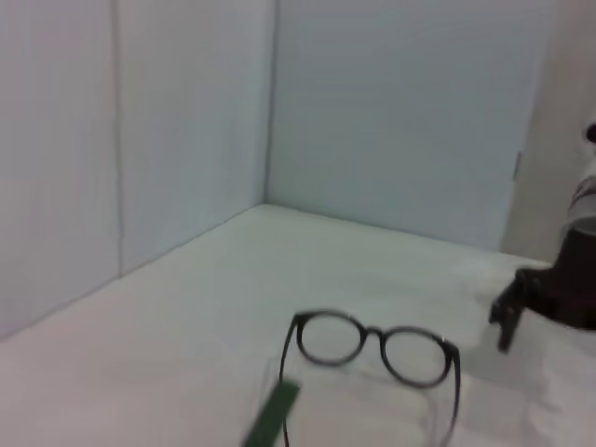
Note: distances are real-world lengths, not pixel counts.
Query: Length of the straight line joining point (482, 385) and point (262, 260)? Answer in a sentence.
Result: In the real scene, point (482, 385) and point (262, 260) are separated by 32.1 centimeters, point to point.
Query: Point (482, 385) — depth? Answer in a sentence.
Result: Point (482, 385) sits 51.5 centimeters from the camera.
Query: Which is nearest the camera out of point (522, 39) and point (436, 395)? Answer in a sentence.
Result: Looking at point (522, 39) and point (436, 395), the camera sits closer to point (436, 395).
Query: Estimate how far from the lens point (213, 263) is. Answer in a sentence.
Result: The range from the camera to point (213, 263) is 71.2 centimeters.
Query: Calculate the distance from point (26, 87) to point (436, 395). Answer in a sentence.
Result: As the crow flies, point (26, 87) to point (436, 395) is 42.6 centimeters.
